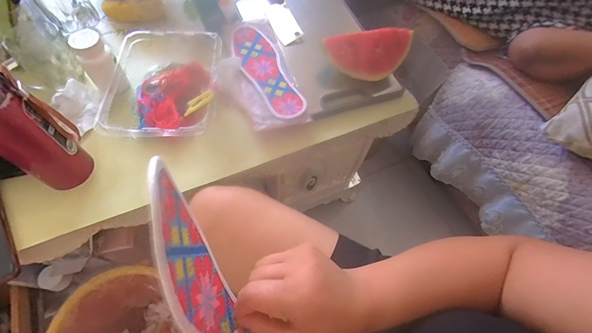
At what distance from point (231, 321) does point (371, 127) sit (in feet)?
1.314

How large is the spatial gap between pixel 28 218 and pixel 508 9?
1.069 meters

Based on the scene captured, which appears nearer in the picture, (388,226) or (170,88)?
(170,88)

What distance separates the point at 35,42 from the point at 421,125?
932mm

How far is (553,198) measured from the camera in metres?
0.628

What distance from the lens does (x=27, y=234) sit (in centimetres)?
40.3

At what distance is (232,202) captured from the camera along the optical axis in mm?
428

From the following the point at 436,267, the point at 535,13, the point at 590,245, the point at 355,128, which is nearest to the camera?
the point at 436,267

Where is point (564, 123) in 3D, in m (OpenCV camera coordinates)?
(0.537, -0.087, 0.582)

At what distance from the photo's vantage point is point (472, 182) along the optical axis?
793 millimetres

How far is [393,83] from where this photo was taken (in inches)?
21.91

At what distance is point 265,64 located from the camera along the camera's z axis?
0.548m

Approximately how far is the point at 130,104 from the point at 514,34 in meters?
0.898

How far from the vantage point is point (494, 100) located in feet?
2.268

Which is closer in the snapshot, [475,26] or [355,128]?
[355,128]

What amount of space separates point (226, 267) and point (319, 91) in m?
0.358

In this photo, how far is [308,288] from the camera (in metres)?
0.222

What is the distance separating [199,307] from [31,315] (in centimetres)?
64.3

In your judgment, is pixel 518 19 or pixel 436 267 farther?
pixel 518 19

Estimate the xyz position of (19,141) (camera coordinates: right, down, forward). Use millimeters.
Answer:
(-331, -30, 348)

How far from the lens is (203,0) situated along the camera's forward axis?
22.04 inches

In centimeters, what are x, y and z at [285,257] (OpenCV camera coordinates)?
(-0.9, 8.2, 26.2)

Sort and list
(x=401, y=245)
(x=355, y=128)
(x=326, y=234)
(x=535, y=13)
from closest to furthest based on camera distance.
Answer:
1. (x=326, y=234)
2. (x=355, y=128)
3. (x=535, y=13)
4. (x=401, y=245)
